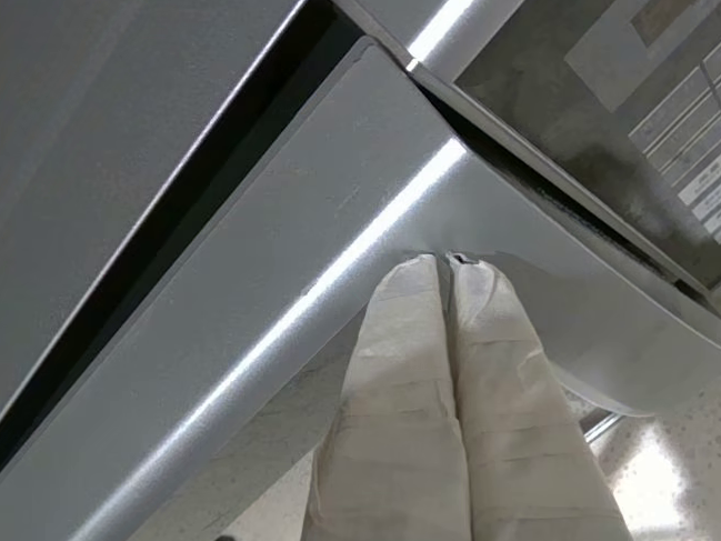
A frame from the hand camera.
Between the spot at x=98, y=437 and the spot at x=679, y=500, the one that comes first in depth is the spot at x=98, y=437.
The z-distance from the camera to the spot at x=59, y=460 is six inches.
The spot at x=98, y=437 lies at a distance from the spot at x=679, y=500 of about eleven inches.
